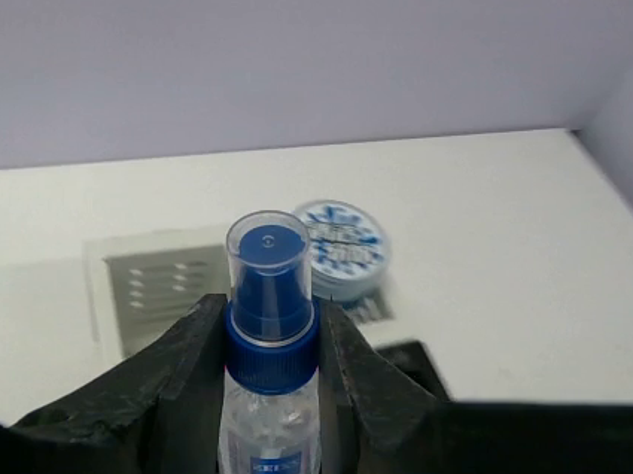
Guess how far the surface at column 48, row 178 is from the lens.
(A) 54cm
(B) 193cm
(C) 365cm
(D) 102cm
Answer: (A)
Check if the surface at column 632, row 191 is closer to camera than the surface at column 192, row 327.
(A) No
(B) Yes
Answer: (A)
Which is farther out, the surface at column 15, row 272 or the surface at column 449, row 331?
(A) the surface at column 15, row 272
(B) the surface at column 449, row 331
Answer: (B)
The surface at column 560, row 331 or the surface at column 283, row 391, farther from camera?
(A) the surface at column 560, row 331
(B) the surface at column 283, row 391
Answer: (A)
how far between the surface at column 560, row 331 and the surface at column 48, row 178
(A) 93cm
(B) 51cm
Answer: (B)
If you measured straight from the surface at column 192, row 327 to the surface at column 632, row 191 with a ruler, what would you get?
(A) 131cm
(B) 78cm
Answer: (B)
